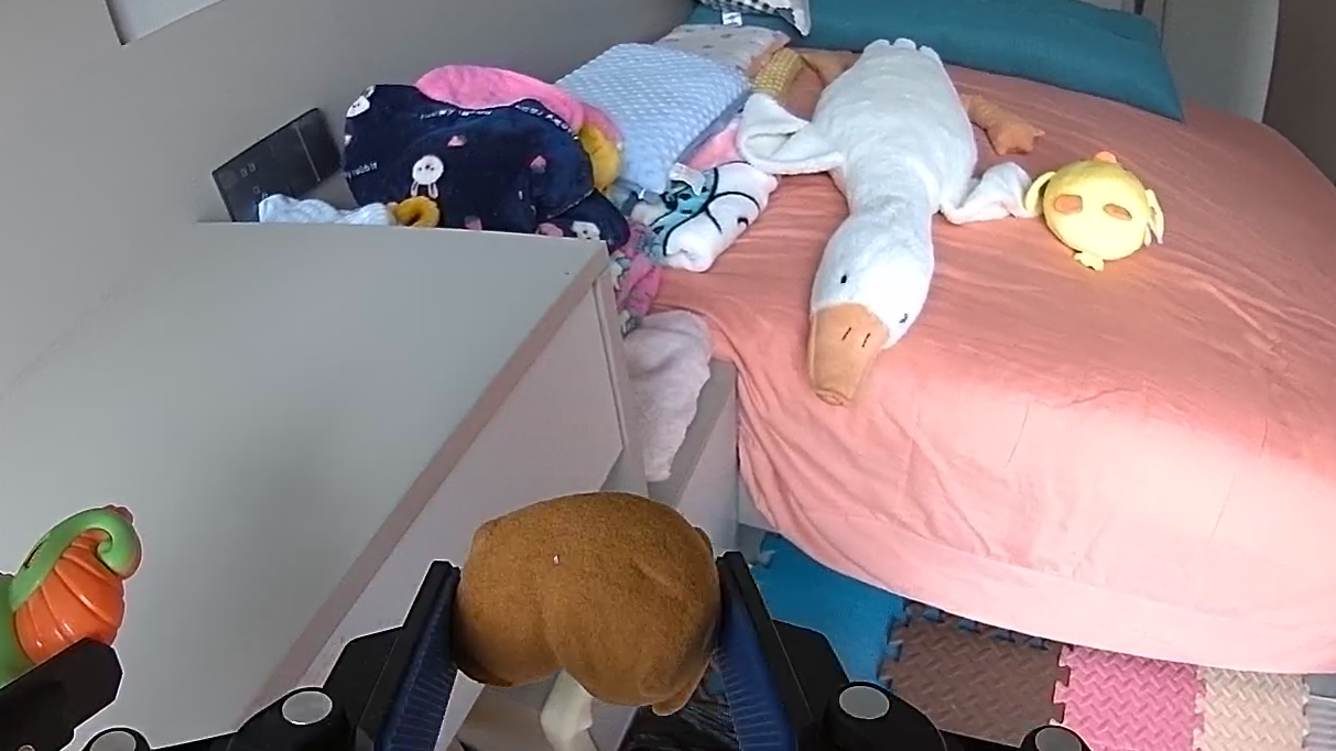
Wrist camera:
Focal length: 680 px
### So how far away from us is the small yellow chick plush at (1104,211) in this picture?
72.9 centimetres

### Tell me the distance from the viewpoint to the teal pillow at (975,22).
133.0 centimetres

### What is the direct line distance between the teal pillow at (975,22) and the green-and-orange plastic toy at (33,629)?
196.7 centimetres

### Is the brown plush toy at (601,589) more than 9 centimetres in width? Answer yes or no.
no

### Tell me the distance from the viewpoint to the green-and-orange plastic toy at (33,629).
12.1 centimetres

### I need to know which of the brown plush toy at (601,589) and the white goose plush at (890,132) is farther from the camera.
the white goose plush

